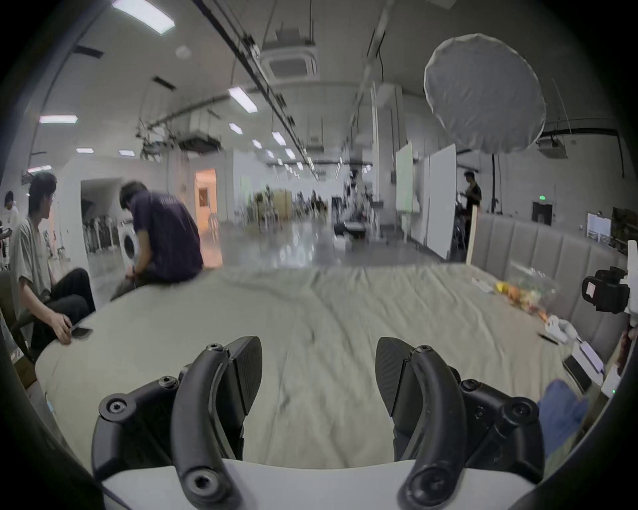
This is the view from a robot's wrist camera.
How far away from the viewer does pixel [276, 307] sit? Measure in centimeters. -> 63.5 cm
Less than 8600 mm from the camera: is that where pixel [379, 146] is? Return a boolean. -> True
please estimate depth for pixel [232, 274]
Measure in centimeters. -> 93.8 cm
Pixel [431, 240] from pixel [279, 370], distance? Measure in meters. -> 3.451 m
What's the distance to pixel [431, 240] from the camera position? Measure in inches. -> 119.6 in
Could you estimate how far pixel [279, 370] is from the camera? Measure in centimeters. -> 37.1 cm
